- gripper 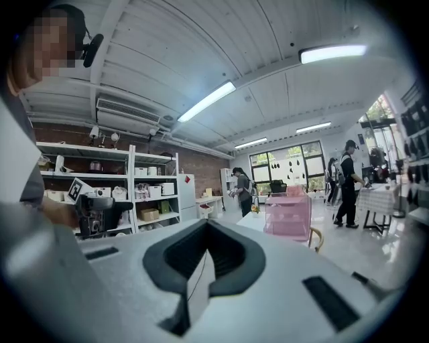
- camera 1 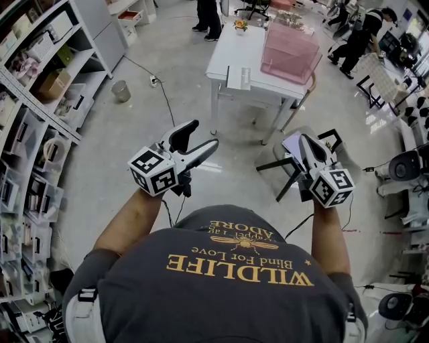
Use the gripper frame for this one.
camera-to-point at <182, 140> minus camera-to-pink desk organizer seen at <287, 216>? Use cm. 235 cm
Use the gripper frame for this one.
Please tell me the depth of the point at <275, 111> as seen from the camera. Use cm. 219 cm
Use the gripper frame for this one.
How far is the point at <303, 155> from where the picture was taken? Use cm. 366 cm
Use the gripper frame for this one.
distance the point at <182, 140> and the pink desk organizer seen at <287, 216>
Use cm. 296 cm
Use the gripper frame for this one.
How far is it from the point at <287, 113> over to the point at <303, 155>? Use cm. 269 cm
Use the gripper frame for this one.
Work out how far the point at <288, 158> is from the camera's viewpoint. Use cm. 411 cm
